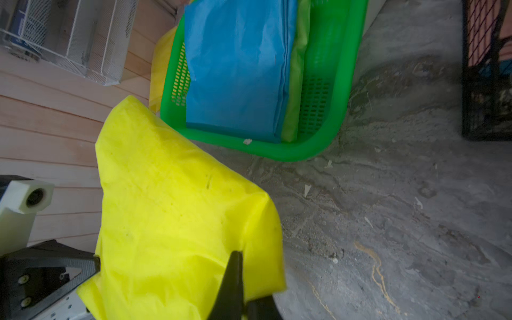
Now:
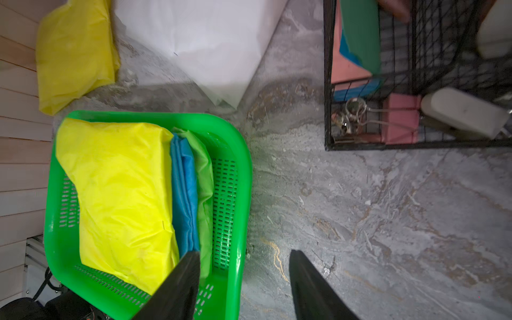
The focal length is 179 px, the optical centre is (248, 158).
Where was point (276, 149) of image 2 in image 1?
[382, 139]
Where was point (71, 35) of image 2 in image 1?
hidden
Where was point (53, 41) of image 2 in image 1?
[165, 53]
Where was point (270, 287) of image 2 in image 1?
[365, 306]
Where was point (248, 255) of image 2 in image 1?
[335, 260]
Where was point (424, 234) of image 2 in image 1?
out of view
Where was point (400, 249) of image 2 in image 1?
out of view
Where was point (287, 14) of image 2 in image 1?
out of view
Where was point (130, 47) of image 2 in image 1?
hidden
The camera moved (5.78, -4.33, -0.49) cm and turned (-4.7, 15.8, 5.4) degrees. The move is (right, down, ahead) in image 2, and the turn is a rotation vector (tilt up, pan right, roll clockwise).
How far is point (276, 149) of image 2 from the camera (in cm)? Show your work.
In image 1: (382, 139)
Lens distortion: small
With the camera's turn undone = (382, 139) rotated by (4.7, -15.8, -5.4) degrees = (315, 119)
Shift in x = 315 - 276 = 39 px
Pixels from centre = 315 - 248 = 67 px
Depth = (focal length * move right - pixels from centre * move ahead) / shift = (179 * 5.78 - 67 * (-0.49)) / 39 = (1034.62 - (-32.83)) / 39 = 1067.45 / 39 = 27.4 cm
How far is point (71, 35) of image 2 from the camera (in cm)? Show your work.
In image 1: hidden, so can't triangulate
Estimated depth ~ 41.8 cm
